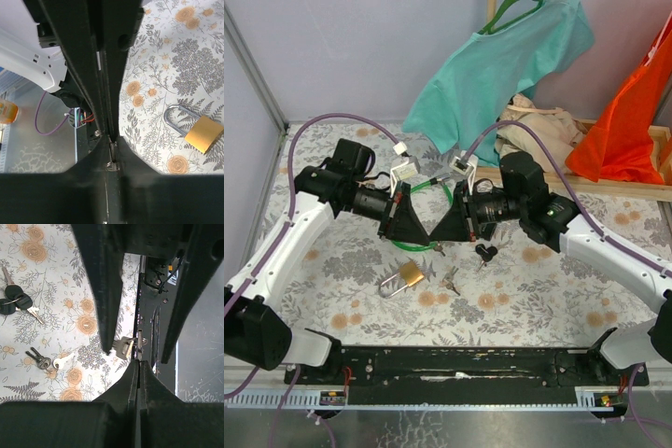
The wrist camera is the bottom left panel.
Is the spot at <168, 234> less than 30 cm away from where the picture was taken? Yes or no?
Yes
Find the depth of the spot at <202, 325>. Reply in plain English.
The spot at <202, 325> is at a depth of 57.7 cm.
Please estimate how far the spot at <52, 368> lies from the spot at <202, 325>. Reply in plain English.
distance from the spot at <52, 368> to the spot at <202, 325> is roughly 43.9 cm
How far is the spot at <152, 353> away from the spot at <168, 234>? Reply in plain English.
distance from the spot at <152, 353> to the spot at <168, 234> is roughly 37.0 cm
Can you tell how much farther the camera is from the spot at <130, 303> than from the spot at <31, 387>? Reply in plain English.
The spot at <130, 303> is more remote from the camera than the spot at <31, 387> by 13.0 cm.
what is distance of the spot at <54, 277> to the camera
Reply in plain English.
The spot at <54, 277> appears at a camera distance of 41.7 cm.
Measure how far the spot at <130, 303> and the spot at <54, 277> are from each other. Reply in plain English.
Going straight from the spot at <130, 303> to the spot at <54, 277> covers 17.3 cm.
